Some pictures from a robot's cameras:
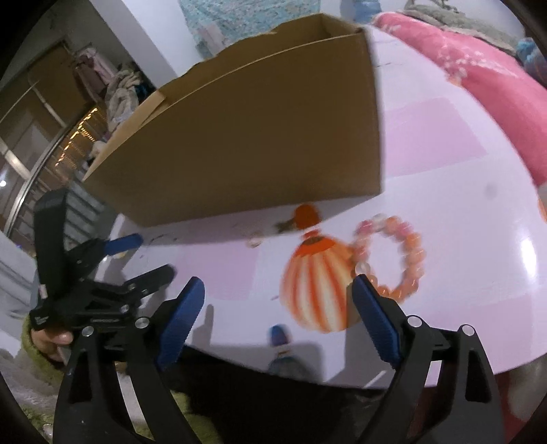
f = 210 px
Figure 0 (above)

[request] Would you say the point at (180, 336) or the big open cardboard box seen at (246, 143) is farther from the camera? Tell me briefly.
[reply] The big open cardboard box seen at (246, 143) lies farther out.
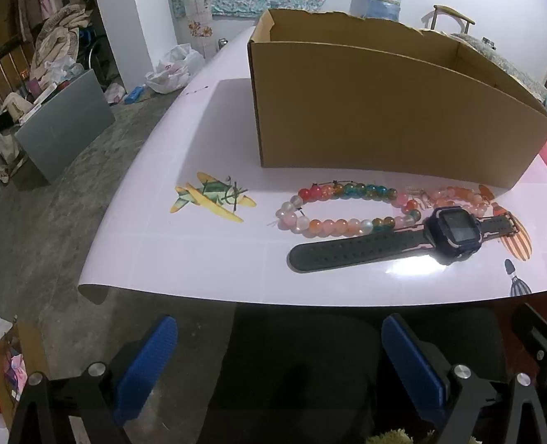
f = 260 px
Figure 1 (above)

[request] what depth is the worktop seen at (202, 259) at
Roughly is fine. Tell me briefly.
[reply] Close to 165 mm.
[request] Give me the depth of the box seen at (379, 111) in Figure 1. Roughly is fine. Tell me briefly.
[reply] It's about 157 mm away.
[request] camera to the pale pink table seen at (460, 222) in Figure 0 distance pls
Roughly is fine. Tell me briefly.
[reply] I'd estimate 92 mm.
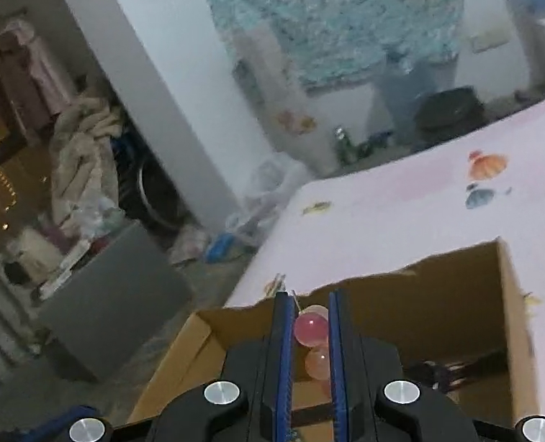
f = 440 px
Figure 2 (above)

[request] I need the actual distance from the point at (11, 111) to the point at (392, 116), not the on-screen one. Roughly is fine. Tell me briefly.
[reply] Close to 2086 mm.
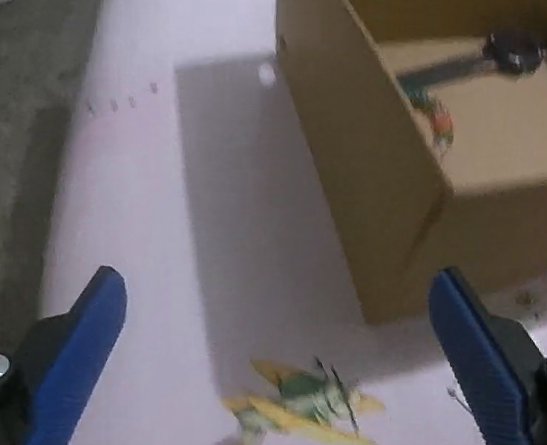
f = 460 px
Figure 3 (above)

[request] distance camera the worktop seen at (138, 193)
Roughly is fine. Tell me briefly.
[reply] It's roughly 245 mm from the lens.
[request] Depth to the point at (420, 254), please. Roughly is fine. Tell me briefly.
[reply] Close to 147 mm.
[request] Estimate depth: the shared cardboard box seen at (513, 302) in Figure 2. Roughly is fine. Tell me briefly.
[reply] Depth: 243 mm.
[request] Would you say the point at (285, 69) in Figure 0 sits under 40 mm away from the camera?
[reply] nope
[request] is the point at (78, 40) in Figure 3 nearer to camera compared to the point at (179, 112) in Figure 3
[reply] nope
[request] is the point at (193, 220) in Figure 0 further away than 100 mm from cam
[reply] yep
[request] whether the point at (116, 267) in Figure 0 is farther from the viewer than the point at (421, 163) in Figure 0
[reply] yep
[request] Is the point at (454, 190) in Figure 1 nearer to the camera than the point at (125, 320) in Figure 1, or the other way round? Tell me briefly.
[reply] The point at (454, 190) in Figure 1 sits closer.
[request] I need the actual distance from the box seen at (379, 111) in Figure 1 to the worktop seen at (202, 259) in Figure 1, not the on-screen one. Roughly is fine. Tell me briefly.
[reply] 161 mm or so.
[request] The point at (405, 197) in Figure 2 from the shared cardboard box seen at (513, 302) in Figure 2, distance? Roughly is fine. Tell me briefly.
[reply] Roughly 391 mm.
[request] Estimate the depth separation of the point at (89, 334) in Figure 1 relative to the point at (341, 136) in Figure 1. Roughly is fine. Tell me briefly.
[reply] The point at (89, 334) in Figure 1 is 373 mm farther back.
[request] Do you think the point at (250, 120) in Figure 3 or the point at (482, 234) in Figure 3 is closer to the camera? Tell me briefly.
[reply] The point at (482, 234) in Figure 3 is closer.
